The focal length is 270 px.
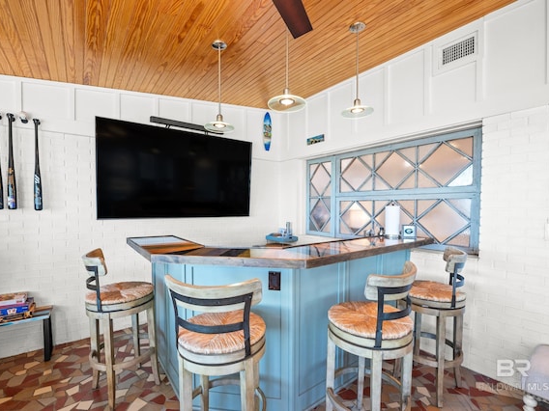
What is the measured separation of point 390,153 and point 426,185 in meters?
0.56

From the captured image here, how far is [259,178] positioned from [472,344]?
3248mm

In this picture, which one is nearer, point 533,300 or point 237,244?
point 533,300

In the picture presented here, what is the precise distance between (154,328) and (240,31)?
256 cm

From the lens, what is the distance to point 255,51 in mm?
2597

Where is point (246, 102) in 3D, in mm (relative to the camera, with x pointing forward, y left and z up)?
(3996, 414, 1528)

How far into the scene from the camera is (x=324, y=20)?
2196 millimetres

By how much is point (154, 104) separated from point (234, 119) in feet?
3.76

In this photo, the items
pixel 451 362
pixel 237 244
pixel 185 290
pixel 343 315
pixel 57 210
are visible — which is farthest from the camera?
pixel 237 244

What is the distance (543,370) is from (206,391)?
219 cm

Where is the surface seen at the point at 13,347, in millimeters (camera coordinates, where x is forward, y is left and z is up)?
(2696, 2700, -1471)

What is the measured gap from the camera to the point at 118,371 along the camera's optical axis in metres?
2.38

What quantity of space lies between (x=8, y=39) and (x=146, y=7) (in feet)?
4.26

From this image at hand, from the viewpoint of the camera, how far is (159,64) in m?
2.73

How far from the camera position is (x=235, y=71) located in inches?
118

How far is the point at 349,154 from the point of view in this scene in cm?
366

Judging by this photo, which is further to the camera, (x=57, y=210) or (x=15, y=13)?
(x=57, y=210)

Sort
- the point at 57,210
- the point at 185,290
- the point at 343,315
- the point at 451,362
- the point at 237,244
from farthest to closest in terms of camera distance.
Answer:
the point at 237,244 > the point at 57,210 > the point at 451,362 > the point at 343,315 > the point at 185,290

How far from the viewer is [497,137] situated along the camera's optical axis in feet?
7.76

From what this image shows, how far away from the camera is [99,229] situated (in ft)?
10.3

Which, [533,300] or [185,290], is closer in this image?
[185,290]

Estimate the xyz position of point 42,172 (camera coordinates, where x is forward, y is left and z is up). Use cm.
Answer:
(285, 253, 36)

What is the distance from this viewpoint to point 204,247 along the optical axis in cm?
205
